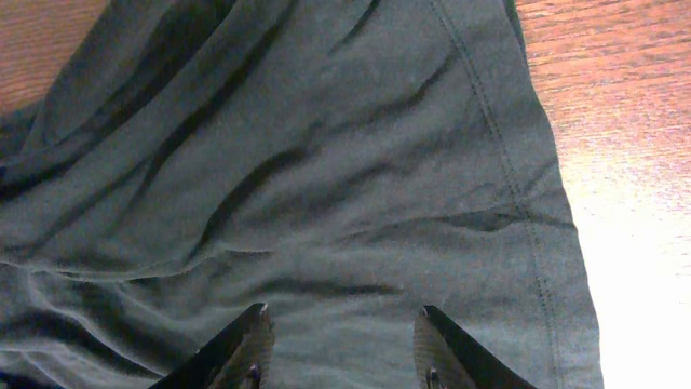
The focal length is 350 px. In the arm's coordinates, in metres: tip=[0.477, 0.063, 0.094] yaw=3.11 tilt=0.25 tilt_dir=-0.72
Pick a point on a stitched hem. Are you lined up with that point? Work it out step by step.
Stitched hem: at (507, 162)
Spot straight below the gripper: (378, 210)
Error right in the picture ≈ 0.062 m
Error up in the picture ≈ 0.029 m
Picture right, in the arm's axes = (cos(yaw), sin(yaw)) = (cos(3.11), sin(3.11)) = (-1.000, 0.032)
Picture up, in the arm's axes = (-sin(yaw), cos(yaw)) = (-0.032, -1.000)
Move = error right × picture right + error up × picture up = 0.062 × (-1.000, 0.032) + 0.029 × (-0.032, -1.000) = (-0.063, -0.027) m
New position = tip + move = (0.477, 0.063) + (-0.063, -0.027) = (0.414, 0.036) m
Distance to move = √((-0.063)² + (-0.027)²) = 0.069 m
Lined up (within 0.02 m)? 0.069 ≥ 0.02, so no
